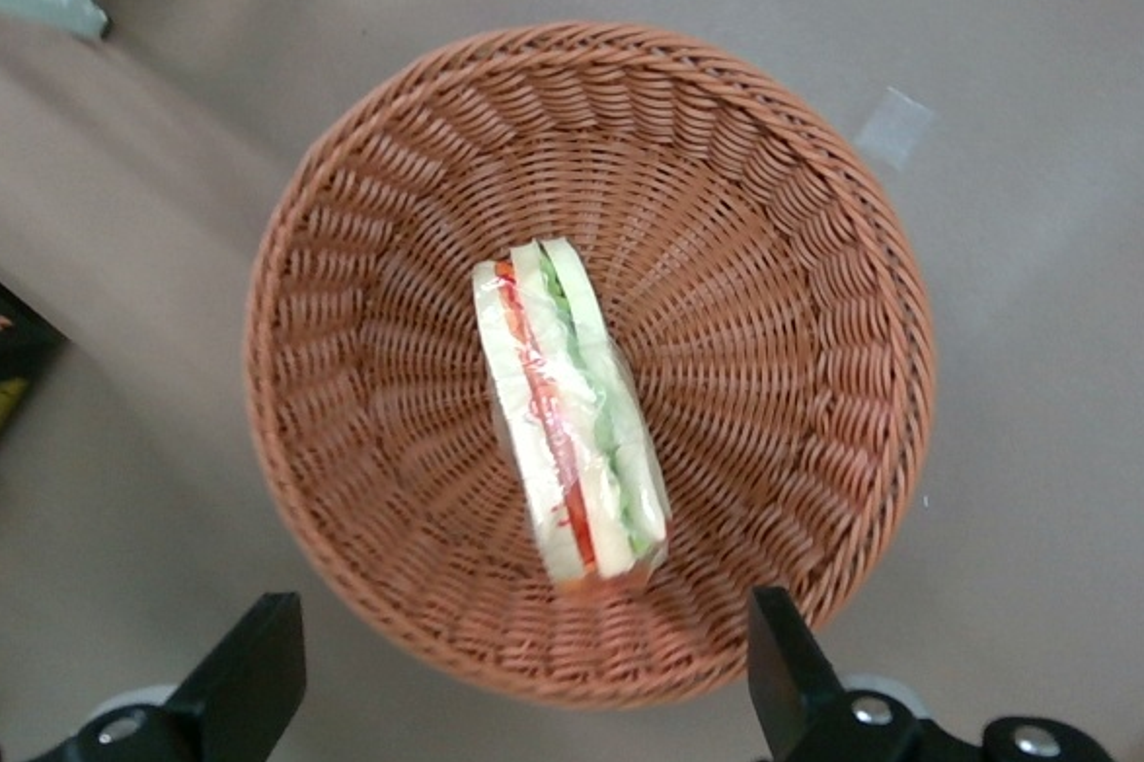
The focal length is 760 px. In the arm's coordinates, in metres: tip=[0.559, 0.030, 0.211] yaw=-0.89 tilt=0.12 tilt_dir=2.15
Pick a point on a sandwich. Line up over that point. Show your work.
Sandwich: at (566, 419)
Where the gripper would land: (580, 417)
Offset right in the image ≈ -0.005 m
Offset up in the image ≈ -0.001 m
Image right, in the arm's axes = (cos(yaw), sin(yaw)) = (cos(-0.89), sin(-0.89)) = (0.629, -0.777)
Image up, in the arm's axes = (-sin(yaw), cos(yaw)) = (0.777, 0.629)
Move = offset right · image right + offset up · image up = -0.005 · (0.629, -0.777) + (-0.001) · (0.777, 0.629) = (-0.004, 0.003) m
Goal = tip + move = (0.559, 0.030) + (-0.004, 0.003) = (0.555, 0.033) m
Distance to move = √((-0.004)² + 0.003²) = 0.005 m
Lined up already (within 0.02 m)? 0.005 < 0.02, so yes
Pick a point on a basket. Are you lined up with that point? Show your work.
Basket: at (766, 254)
Where the gripper would land: (580, 417)
Offset right in the image ≈ 0.077 m
Offset up in the image ≈ 0.054 m
Image right, in the arm's axes = (cos(yaw), sin(yaw)) = (cos(-0.89), sin(-0.89)) = (0.629, -0.777)
Image up, in the arm's axes = (-sin(yaw), cos(yaw)) = (0.777, 0.629)
Move = offset right · image right + offset up · image up = 0.077 · (0.629, -0.777) + 0.054 · (0.777, 0.629) = (0.090, -0.026) m
Goal = tip + move = (0.559, 0.030) + (0.090, -0.026) = (0.649, 0.004) m
Distance to move = √(0.090² + (-0.026)²) = 0.094 m
Lined up (within 0.02 m)? 0.094 ≥ 0.02, so no
